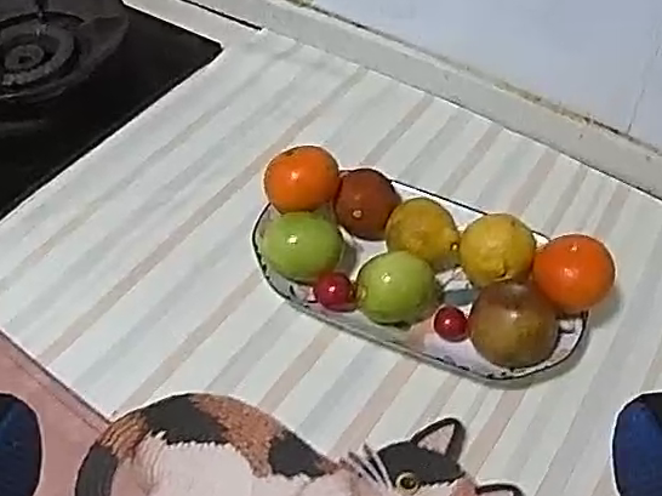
Which side of the brown fruit @ 515,328, left or right in the camera view, faces away from the calico cat?
Right.
If you trim the photo inward from its right edge, which gets cut off first, the calico cat or the brown fruit @ 515,328?
The brown fruit.
